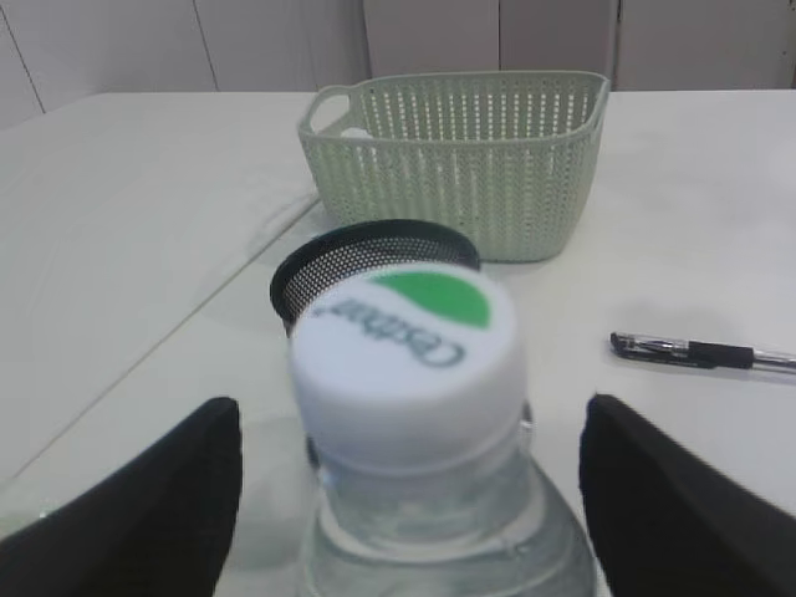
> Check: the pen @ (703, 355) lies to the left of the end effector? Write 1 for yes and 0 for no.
0
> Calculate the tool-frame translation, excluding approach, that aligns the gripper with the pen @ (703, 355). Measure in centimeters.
right 15.2 centimeters / down 7.6 centimeters
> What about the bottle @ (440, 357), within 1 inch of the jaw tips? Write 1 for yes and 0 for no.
0
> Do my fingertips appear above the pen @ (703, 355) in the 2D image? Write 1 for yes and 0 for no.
0
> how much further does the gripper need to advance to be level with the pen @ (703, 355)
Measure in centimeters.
17.9 centimeters
